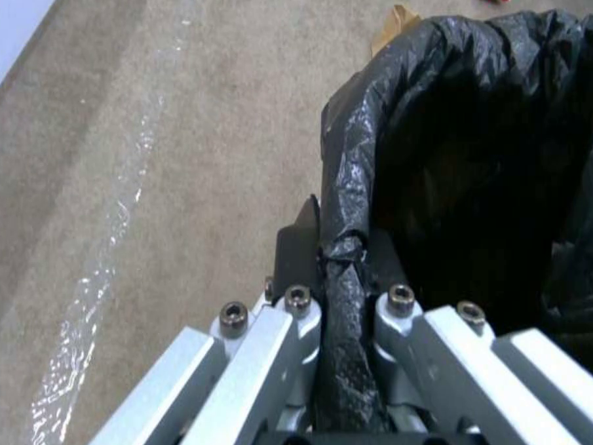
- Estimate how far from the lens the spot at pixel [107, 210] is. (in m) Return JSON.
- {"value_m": 0.509}
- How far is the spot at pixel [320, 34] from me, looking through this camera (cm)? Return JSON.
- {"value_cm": 74.7}
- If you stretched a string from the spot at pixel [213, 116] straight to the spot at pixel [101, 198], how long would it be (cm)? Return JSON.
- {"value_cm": 22.0}
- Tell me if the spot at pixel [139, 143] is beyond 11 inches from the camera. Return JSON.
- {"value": true}
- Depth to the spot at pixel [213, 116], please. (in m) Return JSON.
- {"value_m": 0.609}
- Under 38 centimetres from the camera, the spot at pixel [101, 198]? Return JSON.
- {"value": false}
